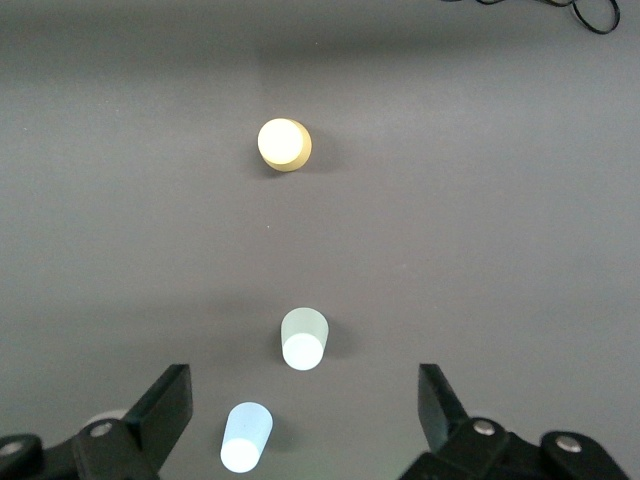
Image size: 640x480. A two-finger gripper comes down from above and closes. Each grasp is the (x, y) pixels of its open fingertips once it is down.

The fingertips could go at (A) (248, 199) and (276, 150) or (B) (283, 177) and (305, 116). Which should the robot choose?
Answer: B

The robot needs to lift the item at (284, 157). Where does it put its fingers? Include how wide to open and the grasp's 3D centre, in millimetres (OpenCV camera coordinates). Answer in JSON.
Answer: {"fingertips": [[266, 168], [303, 121]], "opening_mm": 80, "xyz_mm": [-51, -130, 521]}

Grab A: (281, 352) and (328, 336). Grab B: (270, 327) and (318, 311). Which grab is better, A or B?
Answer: A

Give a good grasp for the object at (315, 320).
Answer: [[275, 338], [331, 343]]

